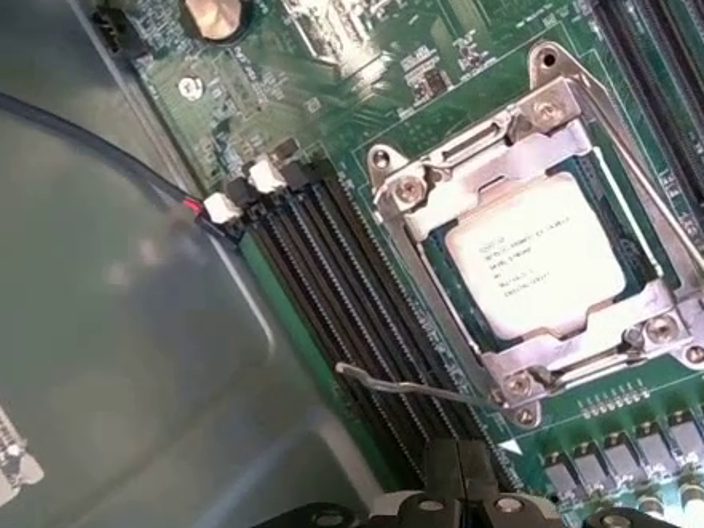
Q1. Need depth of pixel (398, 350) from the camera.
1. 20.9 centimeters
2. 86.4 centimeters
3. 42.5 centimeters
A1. 1

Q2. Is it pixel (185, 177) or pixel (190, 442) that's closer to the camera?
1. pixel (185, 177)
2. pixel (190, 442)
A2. 2

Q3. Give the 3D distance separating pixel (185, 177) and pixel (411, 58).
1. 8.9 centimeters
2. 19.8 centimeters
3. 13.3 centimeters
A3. 1

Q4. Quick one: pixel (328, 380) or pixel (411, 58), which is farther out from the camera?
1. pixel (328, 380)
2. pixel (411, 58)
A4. 1

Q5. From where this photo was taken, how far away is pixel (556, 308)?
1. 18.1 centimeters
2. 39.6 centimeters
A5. 1

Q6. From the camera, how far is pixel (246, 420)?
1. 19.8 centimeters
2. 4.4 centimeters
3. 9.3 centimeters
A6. 1

